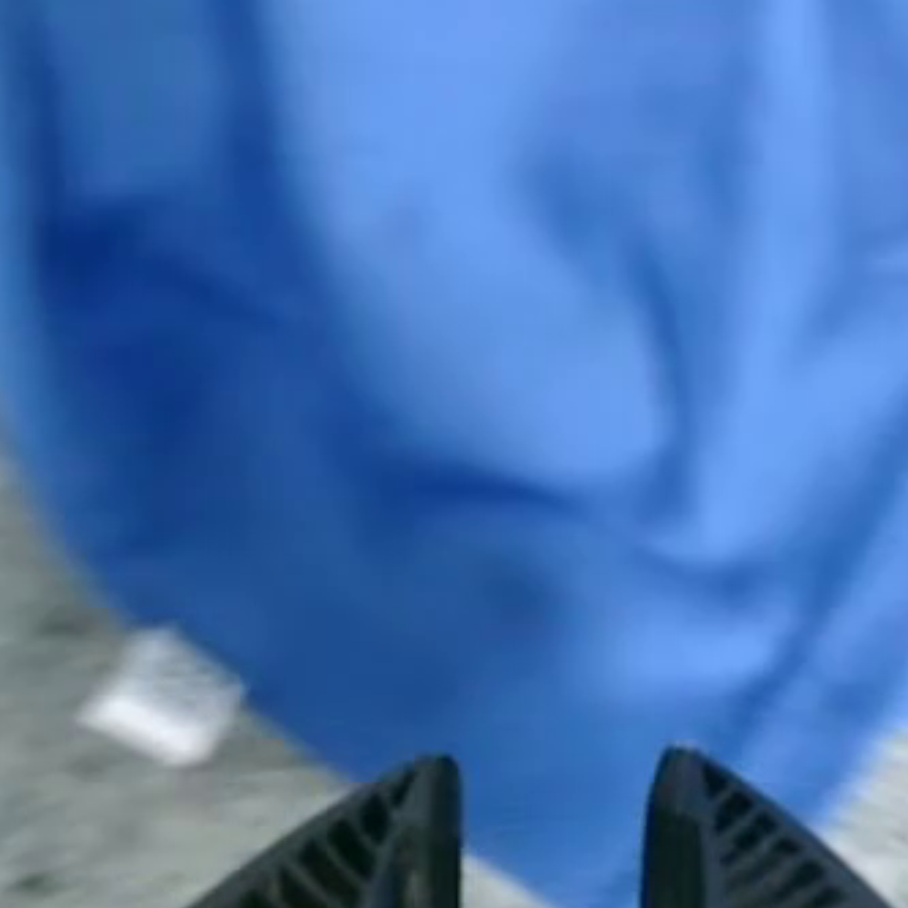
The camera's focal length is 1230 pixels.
The small white tag appears at a camera distance of 0.17 m.
The real-world distance between the blue shirt at (533,320) and the small white tag at (162,699) is approximately 0.07 m.
The real width of the small white tag is roughly 0.02 m.
